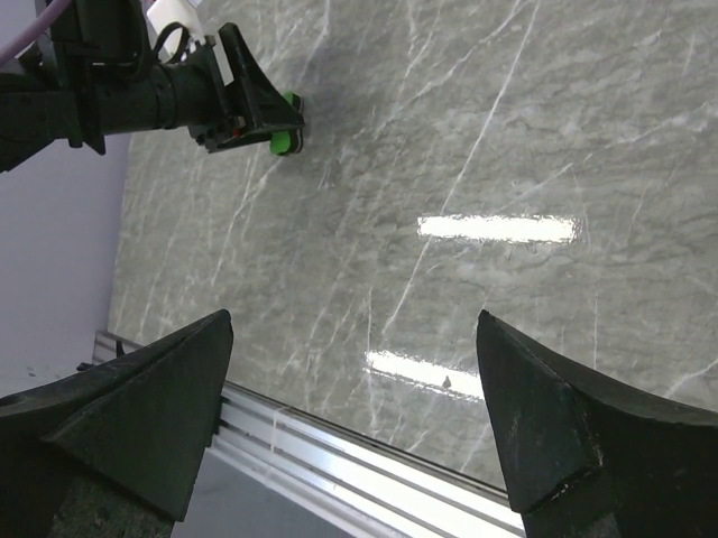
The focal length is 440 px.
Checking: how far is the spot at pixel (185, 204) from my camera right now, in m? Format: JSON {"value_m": 0.668}
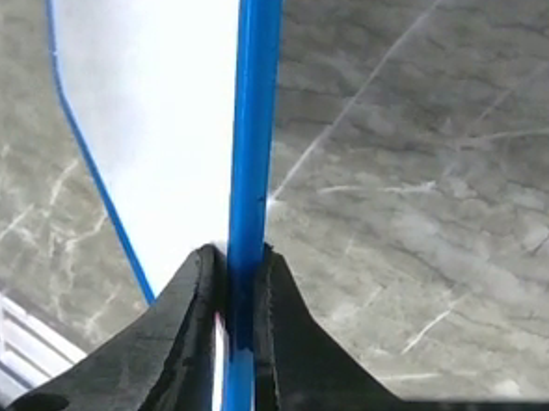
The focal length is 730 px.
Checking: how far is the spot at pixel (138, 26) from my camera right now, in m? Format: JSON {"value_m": 0.187}
